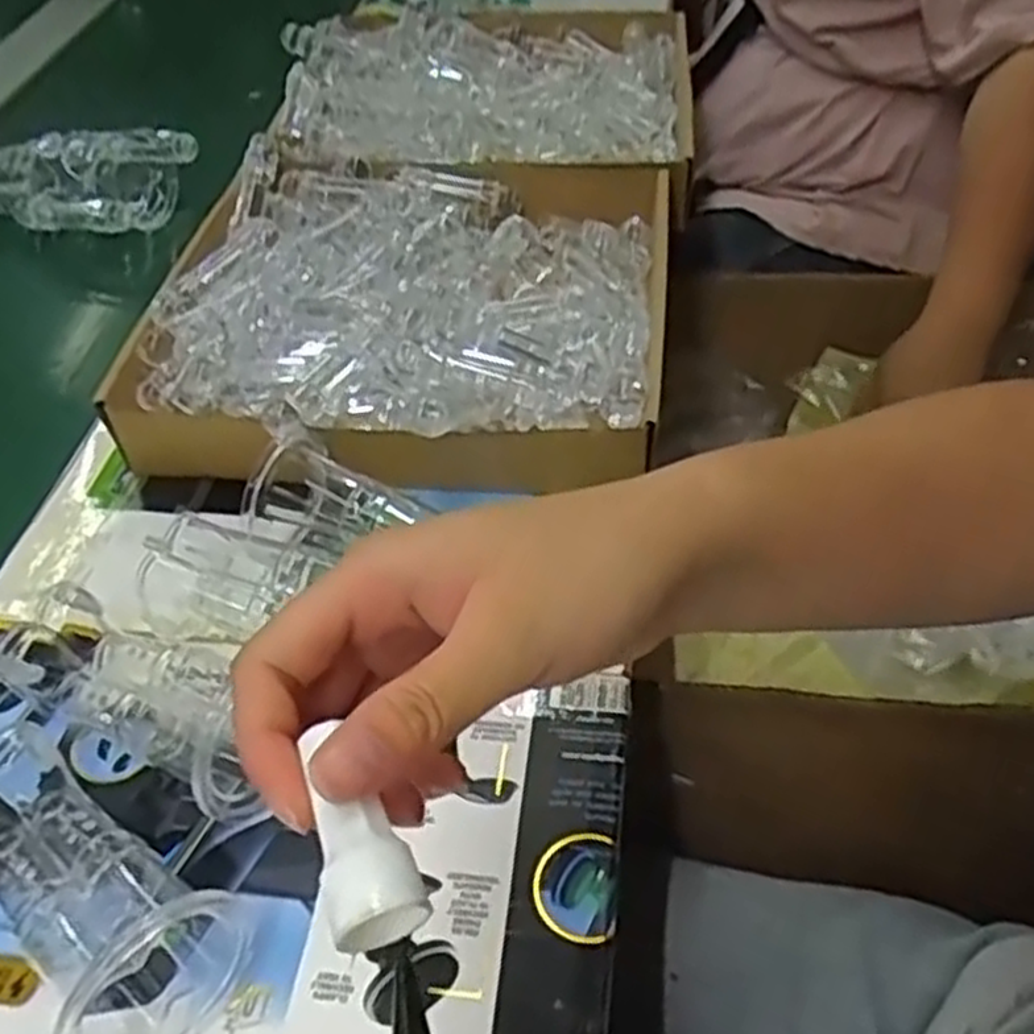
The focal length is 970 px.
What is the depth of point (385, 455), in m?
0.569
